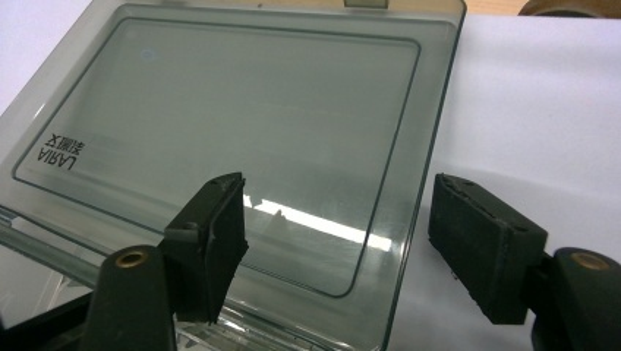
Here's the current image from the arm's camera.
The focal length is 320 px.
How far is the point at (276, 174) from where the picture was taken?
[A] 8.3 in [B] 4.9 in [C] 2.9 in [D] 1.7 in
B
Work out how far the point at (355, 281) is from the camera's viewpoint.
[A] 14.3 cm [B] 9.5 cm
B
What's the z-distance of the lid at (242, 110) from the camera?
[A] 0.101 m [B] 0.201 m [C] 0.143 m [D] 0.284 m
C
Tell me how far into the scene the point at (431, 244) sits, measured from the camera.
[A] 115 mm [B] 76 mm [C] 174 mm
A
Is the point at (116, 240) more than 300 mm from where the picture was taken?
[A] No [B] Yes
A
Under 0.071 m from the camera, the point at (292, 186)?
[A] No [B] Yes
A
